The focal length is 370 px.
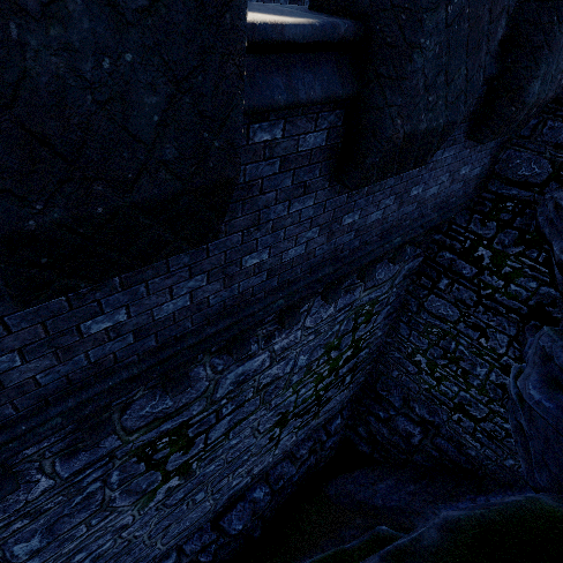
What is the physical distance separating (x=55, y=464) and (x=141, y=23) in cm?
445

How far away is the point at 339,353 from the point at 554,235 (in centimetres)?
487

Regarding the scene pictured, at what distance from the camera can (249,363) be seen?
589 cm

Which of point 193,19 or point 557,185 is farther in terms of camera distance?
point 557,185

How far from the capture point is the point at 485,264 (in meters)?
8.02

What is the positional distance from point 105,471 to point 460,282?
791cm

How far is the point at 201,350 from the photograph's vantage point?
4008 millimetres

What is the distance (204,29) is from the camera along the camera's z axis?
1.70 m

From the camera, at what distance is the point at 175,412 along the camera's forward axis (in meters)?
5.15

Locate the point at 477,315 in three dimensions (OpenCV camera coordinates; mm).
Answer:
(4483, 817, 8530)

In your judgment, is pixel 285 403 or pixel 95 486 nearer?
pixel 95 486

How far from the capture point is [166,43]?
5.32ft

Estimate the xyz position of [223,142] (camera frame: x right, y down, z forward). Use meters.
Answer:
(-0.32, -0.75, 2.07)

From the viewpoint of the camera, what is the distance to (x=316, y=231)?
4198 millimetres

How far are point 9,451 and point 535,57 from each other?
7.02m

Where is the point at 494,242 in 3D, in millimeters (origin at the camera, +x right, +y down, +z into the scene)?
(4360, -757, 7728)

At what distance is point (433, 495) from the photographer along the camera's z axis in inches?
384

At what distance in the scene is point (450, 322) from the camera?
29.8 ft

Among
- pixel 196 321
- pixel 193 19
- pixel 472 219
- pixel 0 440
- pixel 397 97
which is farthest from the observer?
pixel 472 219

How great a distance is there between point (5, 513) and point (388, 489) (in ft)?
32.1

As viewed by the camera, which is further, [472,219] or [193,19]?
[472,219]

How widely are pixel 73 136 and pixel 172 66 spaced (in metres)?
0.53

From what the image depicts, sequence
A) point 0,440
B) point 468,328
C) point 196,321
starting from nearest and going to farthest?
1. point 0,440
2. point 196,321
3. point 468,328
